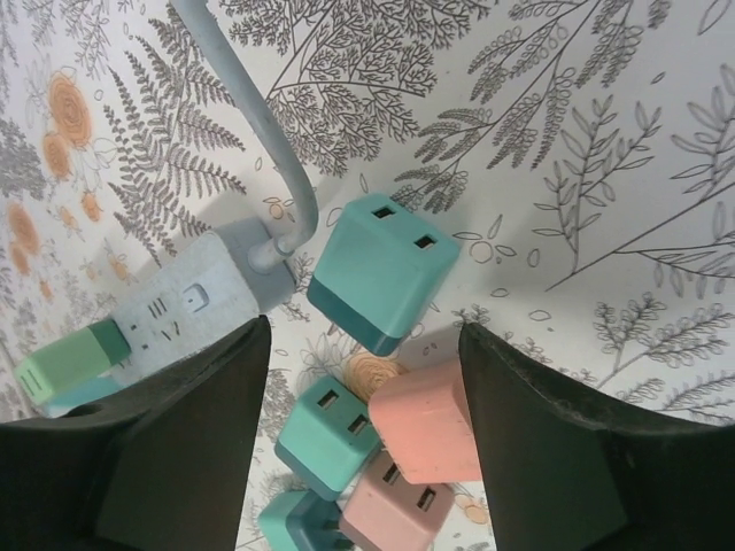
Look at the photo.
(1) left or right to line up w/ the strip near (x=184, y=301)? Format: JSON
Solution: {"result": "left"}
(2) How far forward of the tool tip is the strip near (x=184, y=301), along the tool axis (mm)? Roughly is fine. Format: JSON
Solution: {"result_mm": 45}
